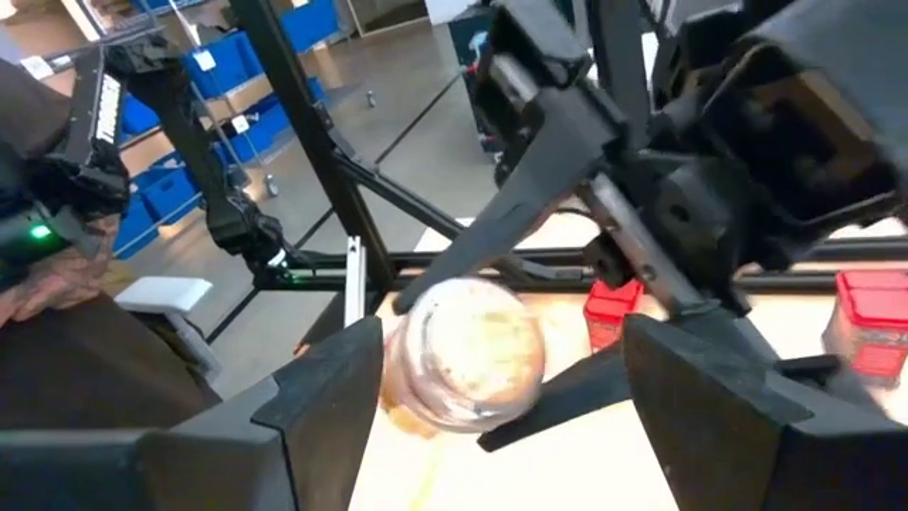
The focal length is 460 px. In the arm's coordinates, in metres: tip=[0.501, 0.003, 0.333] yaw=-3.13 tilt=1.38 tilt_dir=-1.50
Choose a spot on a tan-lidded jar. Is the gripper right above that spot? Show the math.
Tan-lidded jar: at (464, 348)
Going straight down, the gripper lands at: (500, 335)
Error right in the picture ~ -0.009 m
Error up in the picture ~ -0.003 m
Picture right, in the arm's axes = (cos(yaw), sin(yaw)) = (cos(-3.13), sin(-3.13)) = (-1.000, -0.012)
Picture up, in the arm's axes = (-sin(yaw), cos(yaw)) = (0.012, -1.000)
Move = error right * picture right + error up * picture up = -0.009 * (-1.000, -0.012) + (-0.003) * (0.012, -1.000) = (0.009, 0.003) m
New position = tip + move = (0.501, 0.003) + (0.009, 0.003) = (0.510, 0.006) m
Length of the move = sqrt(0.009**2 + 0.003**2) = 0.009 m
Lined up (within 0.02 m)? 0.009 < 0.02, so yes
